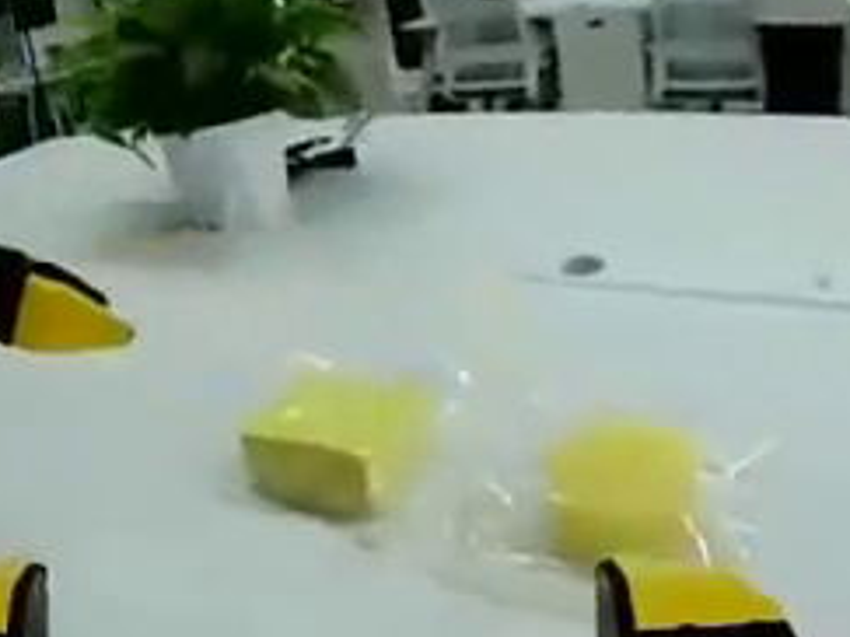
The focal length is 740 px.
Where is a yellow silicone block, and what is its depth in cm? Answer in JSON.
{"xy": [341, 442], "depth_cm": 38.2}
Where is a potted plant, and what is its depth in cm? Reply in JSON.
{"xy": [194, 64], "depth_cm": 77.8}
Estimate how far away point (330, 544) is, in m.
0.366
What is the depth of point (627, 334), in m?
0.499
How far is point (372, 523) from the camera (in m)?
0.374
